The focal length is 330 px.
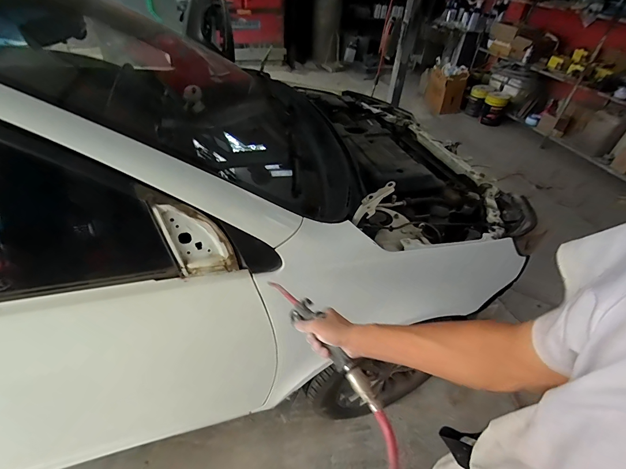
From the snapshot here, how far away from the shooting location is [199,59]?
5.183 feet

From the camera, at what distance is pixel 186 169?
0.66m

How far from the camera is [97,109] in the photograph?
1.58 meters

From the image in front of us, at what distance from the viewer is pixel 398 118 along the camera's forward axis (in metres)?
1.87

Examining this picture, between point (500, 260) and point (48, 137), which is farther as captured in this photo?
point (500, 260)

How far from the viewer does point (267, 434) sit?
130.7cm

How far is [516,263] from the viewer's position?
3.495ft

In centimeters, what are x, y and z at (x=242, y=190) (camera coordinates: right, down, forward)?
(-15.3, -9.6, 71.3)

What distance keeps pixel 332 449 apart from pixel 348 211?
0.98 m

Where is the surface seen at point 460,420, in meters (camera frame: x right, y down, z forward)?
(0.599, 0.754, 1.334)

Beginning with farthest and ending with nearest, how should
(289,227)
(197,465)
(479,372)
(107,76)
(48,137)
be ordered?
(107,76) > (197,465) > (289,227) > (48,137) > (479,372)

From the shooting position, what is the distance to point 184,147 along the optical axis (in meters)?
1.11

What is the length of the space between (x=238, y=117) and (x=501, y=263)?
113.3cm

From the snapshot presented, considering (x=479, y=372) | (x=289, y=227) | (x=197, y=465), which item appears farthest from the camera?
(x=197, y=465)

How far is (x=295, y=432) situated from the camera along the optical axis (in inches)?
51.53

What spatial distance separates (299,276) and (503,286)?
706mm

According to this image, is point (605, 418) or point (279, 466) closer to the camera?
point (605, 418)

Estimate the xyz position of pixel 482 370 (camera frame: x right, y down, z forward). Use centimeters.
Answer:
(22.1, 17.8, 42.9)

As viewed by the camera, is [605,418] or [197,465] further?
[197,465]

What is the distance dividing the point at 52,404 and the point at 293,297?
2.324 ft

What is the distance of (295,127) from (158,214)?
0.66m

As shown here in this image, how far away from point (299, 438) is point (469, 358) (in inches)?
43.32

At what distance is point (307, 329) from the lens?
57.8cm
